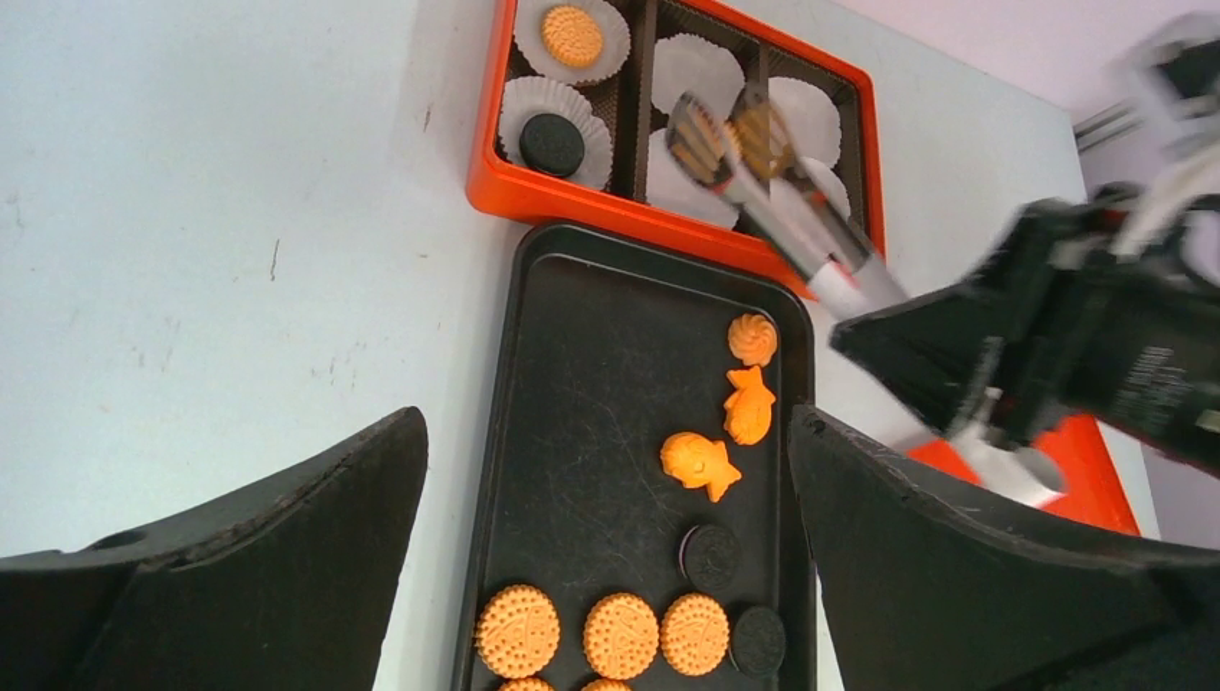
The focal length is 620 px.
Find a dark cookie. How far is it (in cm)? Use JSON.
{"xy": [551, 144], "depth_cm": 43.0}
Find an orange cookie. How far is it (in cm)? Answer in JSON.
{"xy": [573, 35], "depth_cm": 46.1}
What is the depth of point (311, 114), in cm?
38.4
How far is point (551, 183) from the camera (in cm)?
37.9
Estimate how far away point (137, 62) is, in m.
0.350
